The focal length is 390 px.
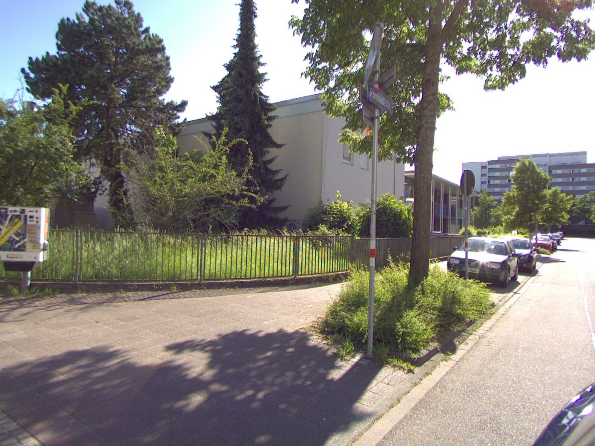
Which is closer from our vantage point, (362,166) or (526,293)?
(526,293)

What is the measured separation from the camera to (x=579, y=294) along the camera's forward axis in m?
11.3

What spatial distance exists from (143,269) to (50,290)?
191 cm

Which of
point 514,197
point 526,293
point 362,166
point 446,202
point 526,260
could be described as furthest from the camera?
point 446,202

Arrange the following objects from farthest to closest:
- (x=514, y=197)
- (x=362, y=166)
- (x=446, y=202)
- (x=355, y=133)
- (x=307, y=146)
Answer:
(x=446, y=202)
(x=514, y=197)
(x=362, y=166)
(x=307, y=146)
(x=355, y=133)

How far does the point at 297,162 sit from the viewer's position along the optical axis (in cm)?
2117

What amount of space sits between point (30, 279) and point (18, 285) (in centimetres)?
33

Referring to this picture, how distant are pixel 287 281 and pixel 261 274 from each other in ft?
2.15

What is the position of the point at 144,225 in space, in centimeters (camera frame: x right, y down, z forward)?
(-435, 6, 1071)

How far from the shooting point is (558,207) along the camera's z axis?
176ft

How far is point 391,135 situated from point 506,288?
6335 mm

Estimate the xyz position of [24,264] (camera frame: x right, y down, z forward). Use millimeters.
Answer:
(-5338, 781, 7181)

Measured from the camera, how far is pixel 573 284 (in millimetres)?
13656

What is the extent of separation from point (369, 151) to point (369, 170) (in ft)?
50.8

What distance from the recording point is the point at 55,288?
752cm

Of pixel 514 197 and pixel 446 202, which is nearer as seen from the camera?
pixel 514 197

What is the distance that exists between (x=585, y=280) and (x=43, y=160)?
759 inches

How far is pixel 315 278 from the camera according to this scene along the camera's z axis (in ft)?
34.1

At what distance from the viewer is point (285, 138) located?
2164cm

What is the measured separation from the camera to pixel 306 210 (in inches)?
820

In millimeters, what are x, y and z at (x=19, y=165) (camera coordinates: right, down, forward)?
(-8378, -1668, 11006)

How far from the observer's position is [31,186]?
12.9 metres

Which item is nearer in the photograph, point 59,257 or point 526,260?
point 59,257
